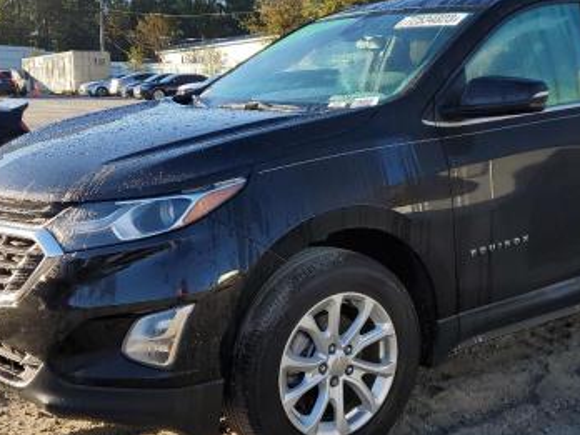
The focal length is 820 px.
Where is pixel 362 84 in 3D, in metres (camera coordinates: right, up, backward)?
(0.32, 0.58, -3.53)

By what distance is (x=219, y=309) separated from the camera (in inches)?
106

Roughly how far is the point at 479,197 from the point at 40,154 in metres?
1.74

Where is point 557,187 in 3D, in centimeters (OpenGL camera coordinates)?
(119, 13, -357)

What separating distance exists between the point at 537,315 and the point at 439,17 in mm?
1421

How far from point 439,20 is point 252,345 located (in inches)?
70.8

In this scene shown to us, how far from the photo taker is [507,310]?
137 inches

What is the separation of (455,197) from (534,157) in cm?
50

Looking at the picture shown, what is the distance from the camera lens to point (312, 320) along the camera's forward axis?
2.89 metres

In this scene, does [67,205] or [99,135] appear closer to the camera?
[67,205]

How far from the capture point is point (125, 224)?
2655mm

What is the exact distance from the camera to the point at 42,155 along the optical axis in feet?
10.3

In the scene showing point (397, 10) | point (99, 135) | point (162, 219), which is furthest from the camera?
point (397, 10)

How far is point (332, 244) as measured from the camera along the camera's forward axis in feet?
10.0

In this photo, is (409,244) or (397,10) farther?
(397,10)

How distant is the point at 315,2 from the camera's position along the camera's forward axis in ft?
180

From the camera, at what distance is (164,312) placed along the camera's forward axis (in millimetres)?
2634

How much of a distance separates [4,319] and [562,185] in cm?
236

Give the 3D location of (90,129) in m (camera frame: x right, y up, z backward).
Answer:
(-0.84, 0.38, -3.51)

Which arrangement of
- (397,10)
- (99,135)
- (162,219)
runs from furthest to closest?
(397,10) > (99,135) > (162,219)

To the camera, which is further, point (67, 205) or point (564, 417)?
point (564, 417)

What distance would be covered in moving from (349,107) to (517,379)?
159cm

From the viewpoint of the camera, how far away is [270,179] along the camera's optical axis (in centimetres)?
283
